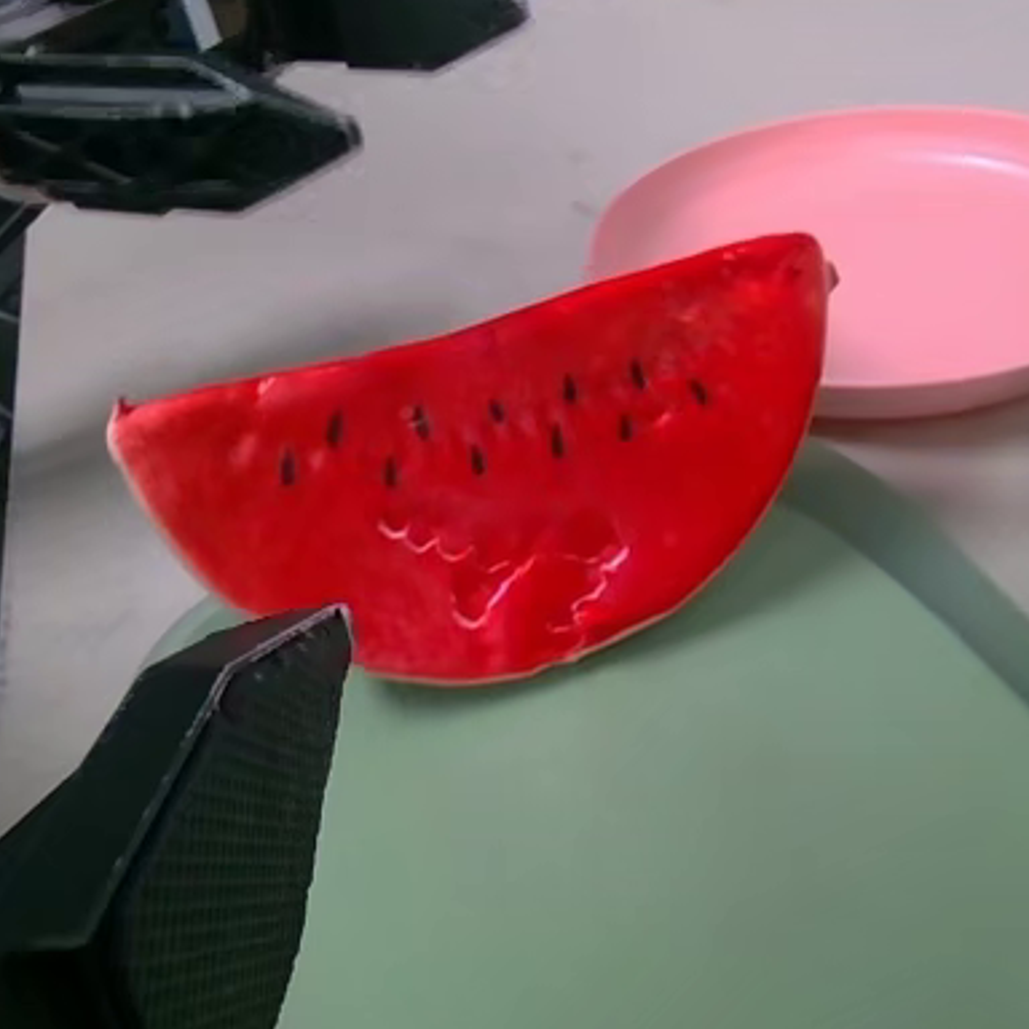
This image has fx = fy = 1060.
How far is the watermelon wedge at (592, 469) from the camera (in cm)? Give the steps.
Actual size ≈ 14.1 cm
Edge pixels: (197, 571), (807, 414)
Size in pixels = √((807 - 197)² + (571 - 414)²) = 630 px
Distance = focal length × actual size / size in pixels = 1060 × 14.1 / 630 = 23.7 cm
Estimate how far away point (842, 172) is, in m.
0.423
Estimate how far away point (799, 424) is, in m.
0.248
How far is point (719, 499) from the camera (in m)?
0.246
